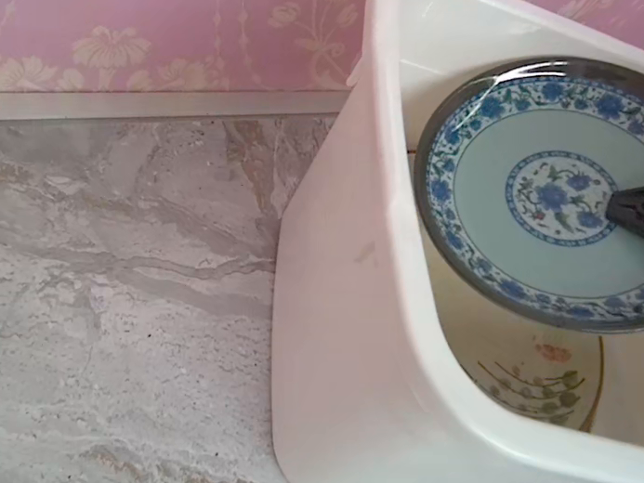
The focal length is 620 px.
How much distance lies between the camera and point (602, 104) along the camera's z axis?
1.156ft

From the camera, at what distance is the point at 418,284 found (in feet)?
0.700

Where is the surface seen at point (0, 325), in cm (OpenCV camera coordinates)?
(-17.0, 4.1, 31.7)

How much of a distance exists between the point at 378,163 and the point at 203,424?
18.1 centimetres

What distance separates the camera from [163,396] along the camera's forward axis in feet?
1.114

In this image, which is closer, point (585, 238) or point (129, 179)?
point (585, 238)

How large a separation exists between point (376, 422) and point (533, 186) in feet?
0.499

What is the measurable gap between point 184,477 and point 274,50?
288mm

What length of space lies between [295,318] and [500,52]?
179 mm

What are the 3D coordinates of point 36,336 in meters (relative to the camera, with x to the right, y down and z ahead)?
(-0.153, 0.047, 0.323)

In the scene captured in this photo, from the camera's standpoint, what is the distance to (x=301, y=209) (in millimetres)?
380

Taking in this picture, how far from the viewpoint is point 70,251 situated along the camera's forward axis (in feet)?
1.157

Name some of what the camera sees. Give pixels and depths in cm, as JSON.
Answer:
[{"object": "plastic bin", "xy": [353, 374], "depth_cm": 26.3}]

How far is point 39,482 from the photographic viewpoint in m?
0.295

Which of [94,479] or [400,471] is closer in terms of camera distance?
[400,471]

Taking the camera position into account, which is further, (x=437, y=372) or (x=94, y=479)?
(x=94, y=479)

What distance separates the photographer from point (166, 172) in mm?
408

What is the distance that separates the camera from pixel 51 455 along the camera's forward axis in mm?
302
